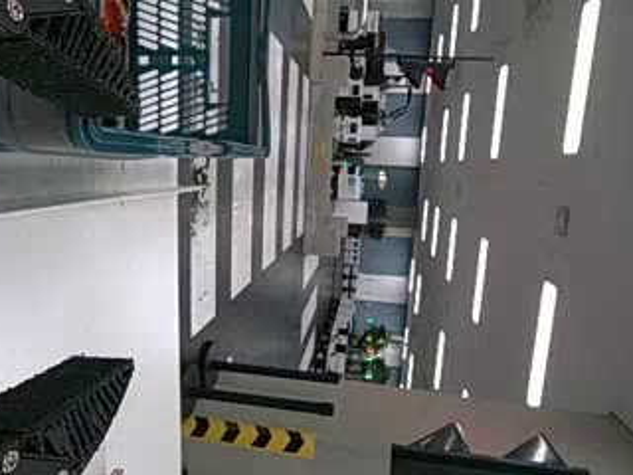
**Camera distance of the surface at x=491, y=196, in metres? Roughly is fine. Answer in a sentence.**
In this image, the depth of the surface at x=491, y=196 is roughly 6.2 meters.

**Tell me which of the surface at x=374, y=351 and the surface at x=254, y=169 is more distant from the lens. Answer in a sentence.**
Between the surface at x=374, y=351 and the surface at x=254, y=169, the more distant from the lens is the surface at x=374, y=351.

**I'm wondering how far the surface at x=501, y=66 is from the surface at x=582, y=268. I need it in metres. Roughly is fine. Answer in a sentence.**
The surface at x=582, y=268 and the surface at x=501, y=66 are 3.7 meters apart.

